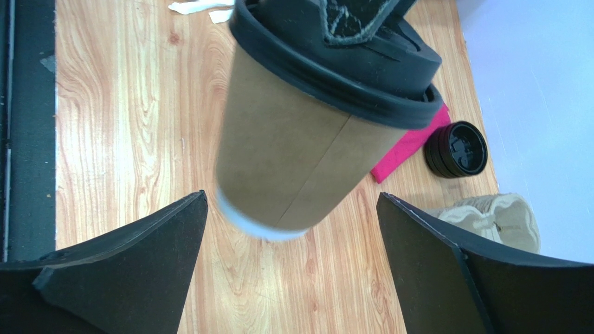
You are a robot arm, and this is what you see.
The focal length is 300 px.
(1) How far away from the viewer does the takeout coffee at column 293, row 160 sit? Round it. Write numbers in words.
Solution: Four inches
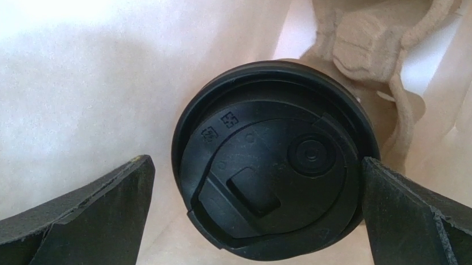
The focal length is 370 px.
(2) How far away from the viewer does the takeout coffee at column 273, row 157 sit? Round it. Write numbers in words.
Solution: Six inches
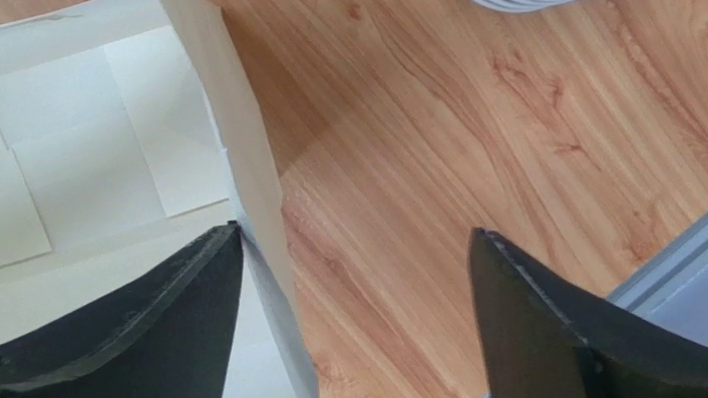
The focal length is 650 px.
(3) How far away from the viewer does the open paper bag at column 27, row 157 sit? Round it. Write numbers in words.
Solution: Fifteen inches
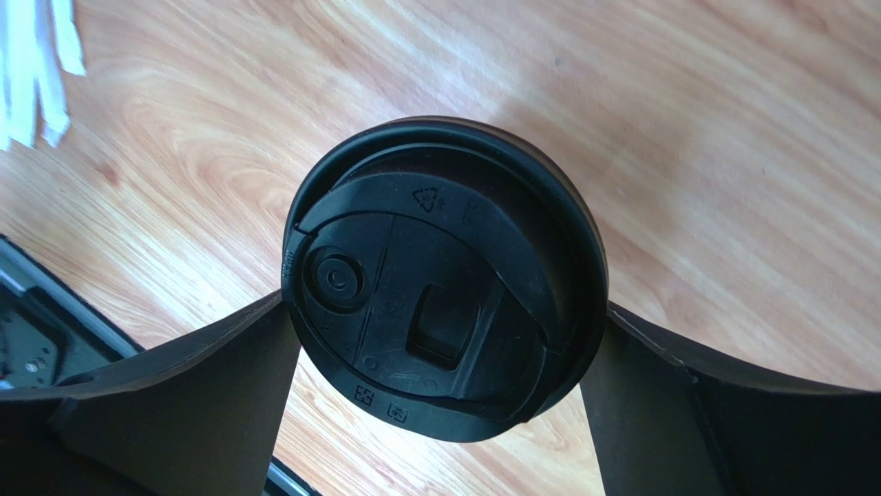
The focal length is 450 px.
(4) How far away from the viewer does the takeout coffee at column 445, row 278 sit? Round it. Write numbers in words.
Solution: Four inches
